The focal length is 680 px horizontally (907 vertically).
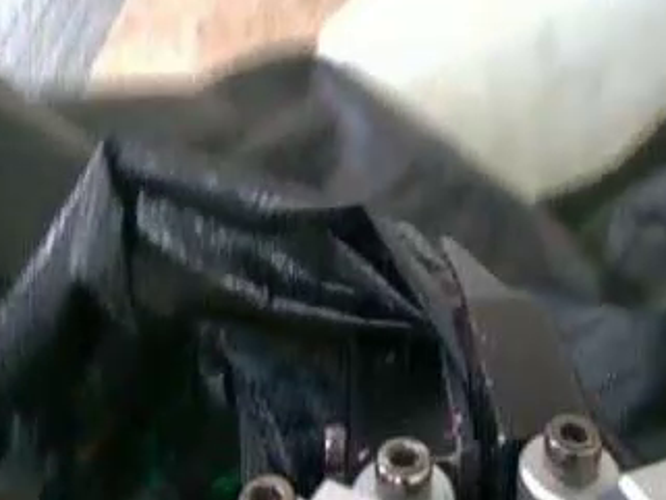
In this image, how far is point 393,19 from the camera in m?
0.258

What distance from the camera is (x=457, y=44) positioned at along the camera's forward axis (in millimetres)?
269

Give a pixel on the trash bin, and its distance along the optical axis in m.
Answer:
(557, 38), 0.272 m

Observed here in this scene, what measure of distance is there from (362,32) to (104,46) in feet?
1.809

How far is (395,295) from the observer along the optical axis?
118 millimetres

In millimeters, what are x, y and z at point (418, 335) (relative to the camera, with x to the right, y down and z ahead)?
(14, 11, 113)

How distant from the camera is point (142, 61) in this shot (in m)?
0.709

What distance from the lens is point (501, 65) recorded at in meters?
0.278

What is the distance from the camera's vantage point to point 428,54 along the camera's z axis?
0.268 m

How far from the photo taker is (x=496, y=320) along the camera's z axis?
0.362ft

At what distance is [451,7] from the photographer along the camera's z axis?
0.262m

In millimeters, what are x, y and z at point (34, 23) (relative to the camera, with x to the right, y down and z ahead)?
(-340, -193, 790)
